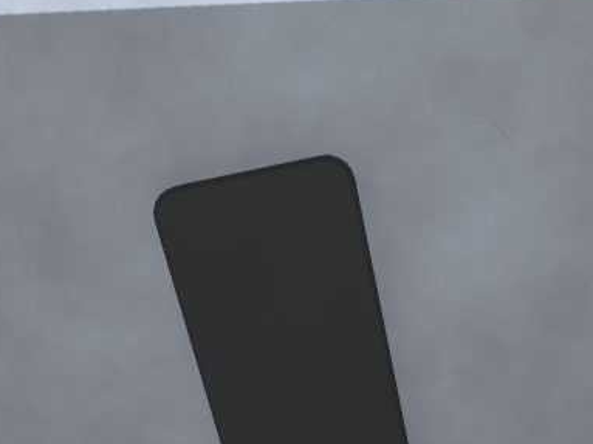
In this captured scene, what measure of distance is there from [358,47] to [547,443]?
0.16 metres

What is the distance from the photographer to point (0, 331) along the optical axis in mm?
228

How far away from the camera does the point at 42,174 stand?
0.706ft

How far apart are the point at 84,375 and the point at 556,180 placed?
7.39 inches

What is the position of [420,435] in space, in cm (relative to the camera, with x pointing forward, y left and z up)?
(21.9, -4.8, -8.3)

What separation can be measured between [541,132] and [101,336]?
17.4cm

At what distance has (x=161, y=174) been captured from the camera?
0.691ft

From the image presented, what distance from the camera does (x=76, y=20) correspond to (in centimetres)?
20.4

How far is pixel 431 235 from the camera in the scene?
0.671ft

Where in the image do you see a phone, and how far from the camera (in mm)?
(287, 336), 208 mm

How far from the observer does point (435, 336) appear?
21.1 centimetres

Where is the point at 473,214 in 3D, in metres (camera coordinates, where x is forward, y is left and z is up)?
(0.201, -0.062, 0.003)

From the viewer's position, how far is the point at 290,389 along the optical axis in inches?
8.33

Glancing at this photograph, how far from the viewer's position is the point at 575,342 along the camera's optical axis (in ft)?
0.68
